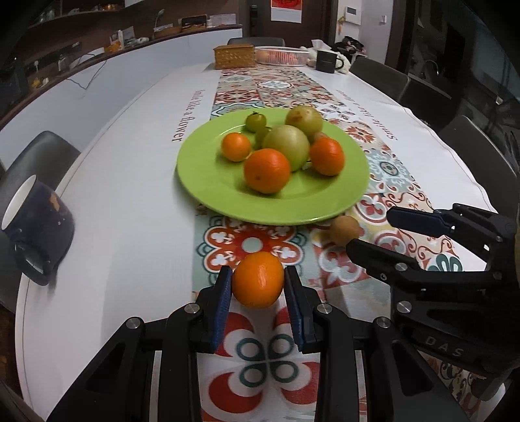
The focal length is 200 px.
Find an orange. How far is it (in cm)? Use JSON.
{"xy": [258, 280], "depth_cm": 10.2}
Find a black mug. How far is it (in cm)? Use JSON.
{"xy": [326, 61], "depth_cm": 57.2}
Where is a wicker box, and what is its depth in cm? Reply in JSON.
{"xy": [234, 57], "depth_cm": 56.7}
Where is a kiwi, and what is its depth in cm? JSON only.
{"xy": [344, 229], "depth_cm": 14.4}
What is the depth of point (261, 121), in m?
0.241
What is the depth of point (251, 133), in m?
0.254
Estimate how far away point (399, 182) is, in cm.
21.3
